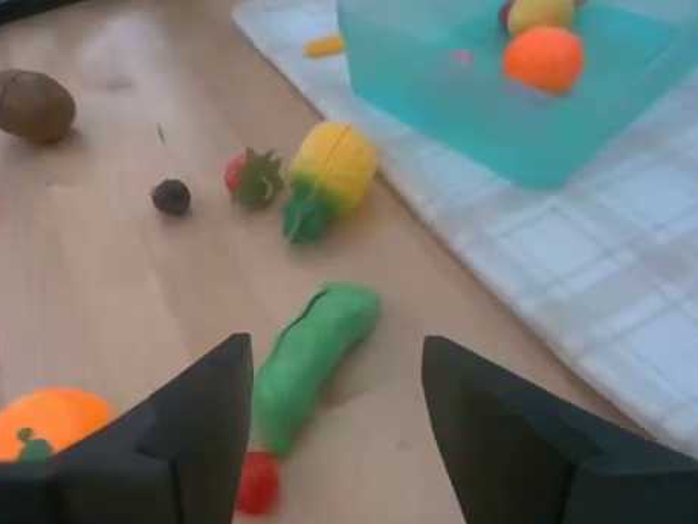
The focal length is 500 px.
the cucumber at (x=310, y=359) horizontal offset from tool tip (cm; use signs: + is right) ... -0.6
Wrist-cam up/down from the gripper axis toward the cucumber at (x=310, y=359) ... down
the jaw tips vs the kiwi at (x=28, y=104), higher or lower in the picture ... lower
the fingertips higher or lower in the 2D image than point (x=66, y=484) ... higher
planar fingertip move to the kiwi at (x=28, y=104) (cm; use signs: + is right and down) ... (-21.3, -4.3)
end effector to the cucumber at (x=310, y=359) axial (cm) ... 9.5
